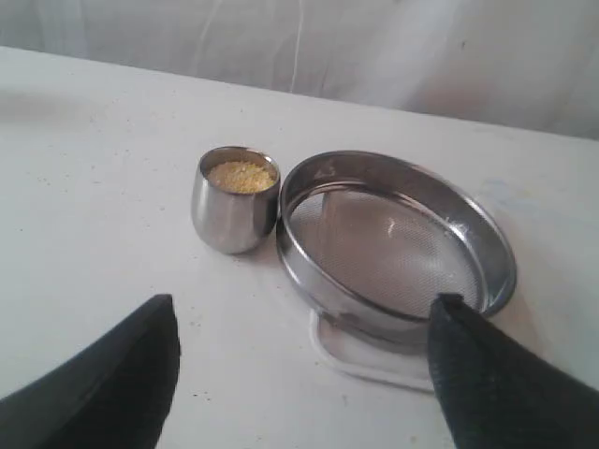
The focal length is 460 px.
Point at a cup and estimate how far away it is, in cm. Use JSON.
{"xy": [234, 216], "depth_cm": 37.2}
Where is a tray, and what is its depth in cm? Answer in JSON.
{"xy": [360, 360], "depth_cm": 34.8}
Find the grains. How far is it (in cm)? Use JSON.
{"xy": [241, 176], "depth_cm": 40.4}
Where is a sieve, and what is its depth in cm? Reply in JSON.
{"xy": [360, 302], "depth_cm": 32.6}
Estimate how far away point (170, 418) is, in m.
0.29
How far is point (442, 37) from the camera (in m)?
0.69
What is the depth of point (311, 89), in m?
0.75
